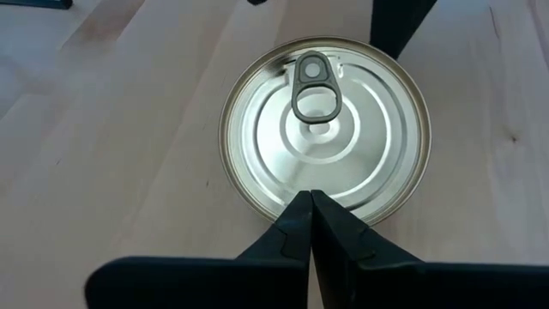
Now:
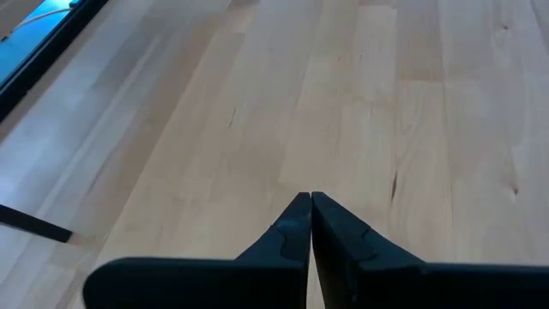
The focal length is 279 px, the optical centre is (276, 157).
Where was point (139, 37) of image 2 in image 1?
out of view
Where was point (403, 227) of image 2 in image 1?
out of view
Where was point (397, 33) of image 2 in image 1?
hidden
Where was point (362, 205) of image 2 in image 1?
out of view
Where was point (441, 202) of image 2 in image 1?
out of view
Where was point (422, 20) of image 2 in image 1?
hidden
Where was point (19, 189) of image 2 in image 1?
out of view
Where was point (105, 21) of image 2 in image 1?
out of view
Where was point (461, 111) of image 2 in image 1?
out of view
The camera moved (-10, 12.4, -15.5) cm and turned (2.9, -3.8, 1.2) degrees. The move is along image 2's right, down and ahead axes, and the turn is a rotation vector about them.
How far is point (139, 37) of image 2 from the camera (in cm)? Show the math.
Same point in image 1: out of view, so can't triangulate
Depth ≈ 40.1 cm
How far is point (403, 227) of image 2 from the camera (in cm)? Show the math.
Same point in image 1: out of view, so can't triangulate
Depth ≈ 21.5 cm
